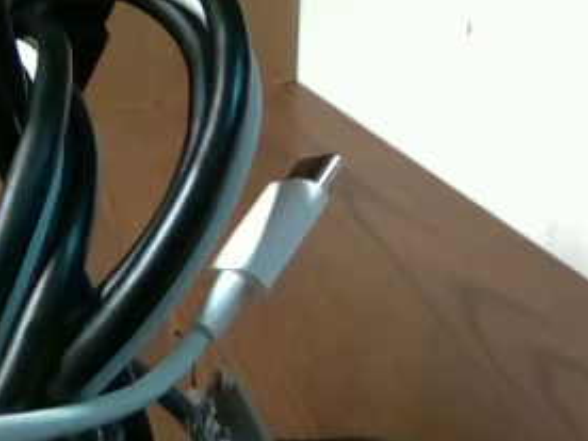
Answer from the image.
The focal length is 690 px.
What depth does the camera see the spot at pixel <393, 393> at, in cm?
51.5 cm.

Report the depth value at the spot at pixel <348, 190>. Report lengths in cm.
76.5 cm.

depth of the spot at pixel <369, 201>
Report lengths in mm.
748 mm.

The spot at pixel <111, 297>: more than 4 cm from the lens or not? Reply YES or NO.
YES.

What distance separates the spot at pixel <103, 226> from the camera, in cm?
68.6 cm.

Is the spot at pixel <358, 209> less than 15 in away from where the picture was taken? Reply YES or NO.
NO.

